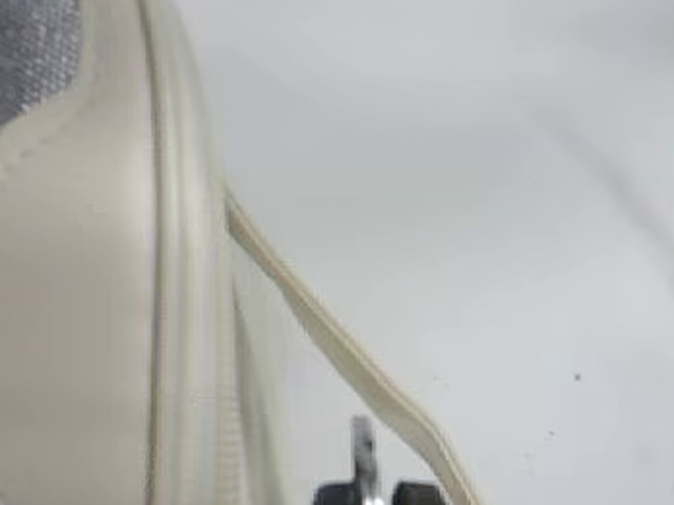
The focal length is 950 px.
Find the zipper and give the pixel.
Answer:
(367,473)

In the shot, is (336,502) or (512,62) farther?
(512,62)

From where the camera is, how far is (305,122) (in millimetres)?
309

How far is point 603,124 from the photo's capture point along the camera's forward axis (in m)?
0.317

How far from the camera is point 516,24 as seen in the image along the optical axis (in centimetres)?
32.1

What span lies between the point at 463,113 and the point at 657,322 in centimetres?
9.3

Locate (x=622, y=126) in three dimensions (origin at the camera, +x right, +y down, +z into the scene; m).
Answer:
(0.095, -0.042, 0.318)

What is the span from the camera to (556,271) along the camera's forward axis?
306 mm

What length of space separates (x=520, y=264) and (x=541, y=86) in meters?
0.061

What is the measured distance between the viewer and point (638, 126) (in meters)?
0.318

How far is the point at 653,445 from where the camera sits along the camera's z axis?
297mm

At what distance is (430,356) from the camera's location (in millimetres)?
293

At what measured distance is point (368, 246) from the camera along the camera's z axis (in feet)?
0.979

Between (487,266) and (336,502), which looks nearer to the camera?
(336,502)

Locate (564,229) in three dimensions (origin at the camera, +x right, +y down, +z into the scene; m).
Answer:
(0.074, -0.008, 0.309)

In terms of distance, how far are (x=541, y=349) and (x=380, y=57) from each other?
0.358ft

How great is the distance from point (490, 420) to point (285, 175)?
0.101 m
